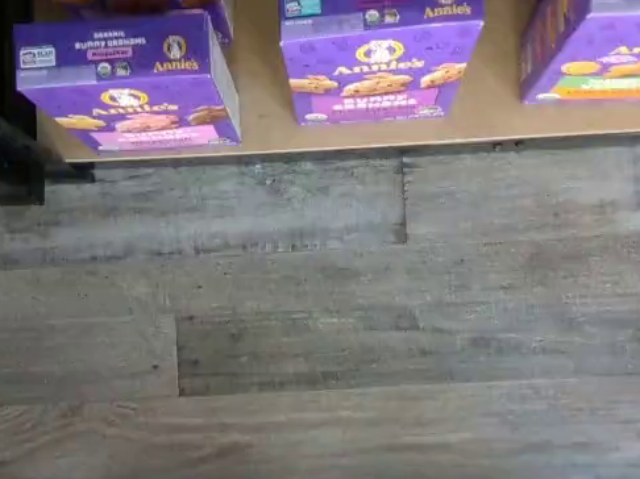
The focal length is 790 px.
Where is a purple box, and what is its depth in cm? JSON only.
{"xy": [373, 54], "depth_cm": 57.5}
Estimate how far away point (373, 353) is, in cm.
79.5
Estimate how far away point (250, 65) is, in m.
0.753
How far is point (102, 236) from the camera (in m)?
0.829
